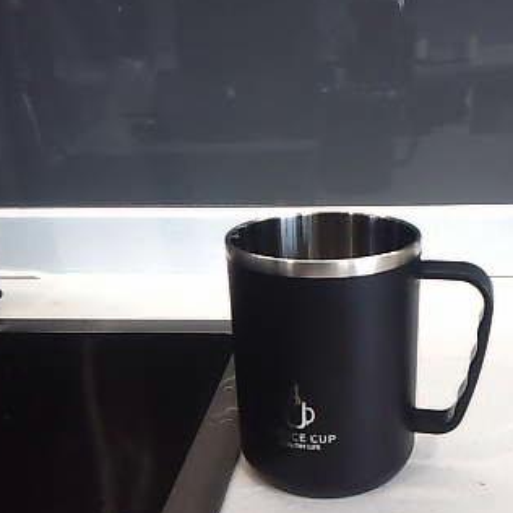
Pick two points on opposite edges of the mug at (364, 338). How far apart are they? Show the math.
Real span ≈ 12.2 cm
Endpoints: (355, 213), (375, 485)
Span in the image = √((375 - 355)² + (485 - 213)²) = 273 px
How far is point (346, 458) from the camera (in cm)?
31.2
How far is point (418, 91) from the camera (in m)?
0.58
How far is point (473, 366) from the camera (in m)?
0.32
